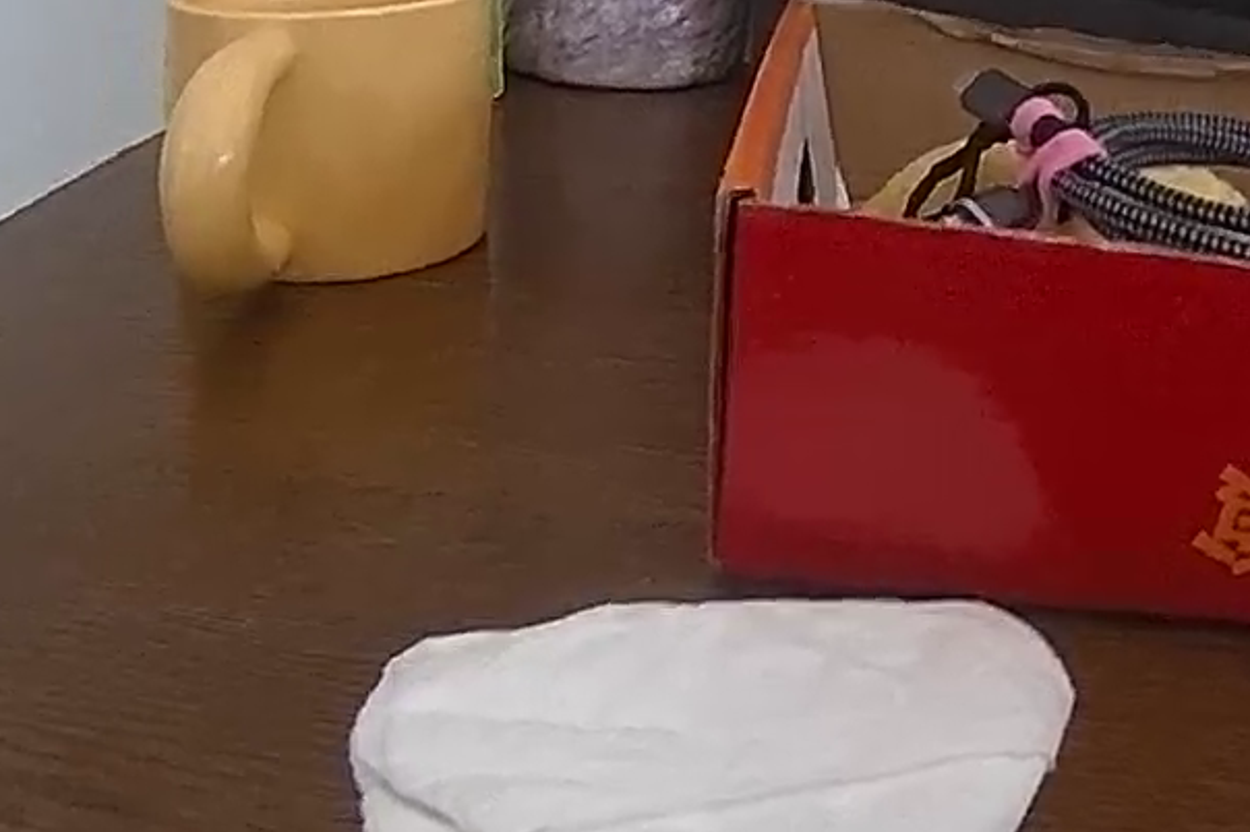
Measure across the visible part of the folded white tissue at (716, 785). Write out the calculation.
Physical span ≈ 10.1 cm
Endpoints: (357, 791), (1046, 780)
Apparent span = √((1046 - 357)² + (791 - 780)²) = 689 px
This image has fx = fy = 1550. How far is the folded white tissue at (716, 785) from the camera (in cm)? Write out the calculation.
Distance = focal length × physical span / apparent span = 1550 × 10.1 / 689 = 22.7 cm
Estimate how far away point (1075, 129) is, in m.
0.331
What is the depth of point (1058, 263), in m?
0.244
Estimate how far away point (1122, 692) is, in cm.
26.4
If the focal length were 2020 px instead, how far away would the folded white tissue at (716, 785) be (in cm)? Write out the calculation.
Distance = focal length × physical span / apparent span = 2020 × 10.1 / 689 = 29.6 cm
